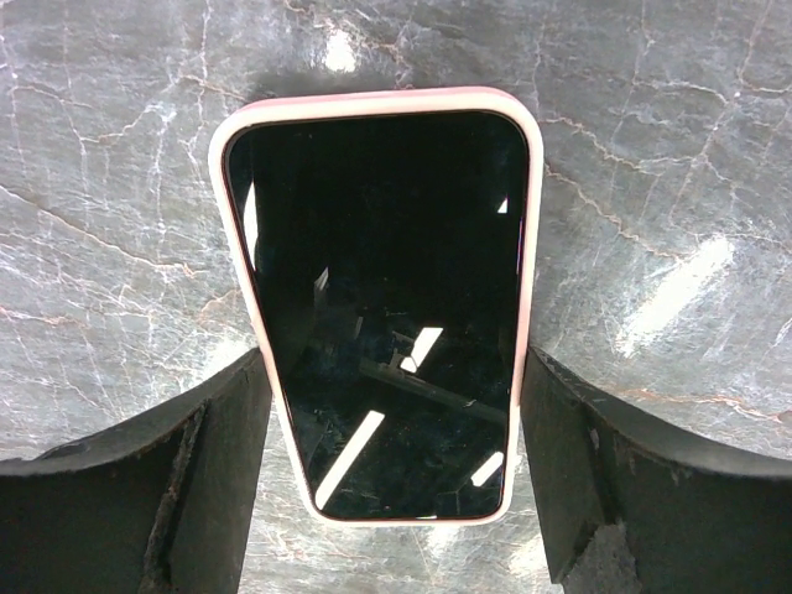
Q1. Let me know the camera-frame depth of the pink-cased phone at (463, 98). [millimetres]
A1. Its depth is about 105 millimetres.

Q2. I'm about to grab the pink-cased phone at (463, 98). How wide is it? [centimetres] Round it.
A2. Something like 8 centimetres.

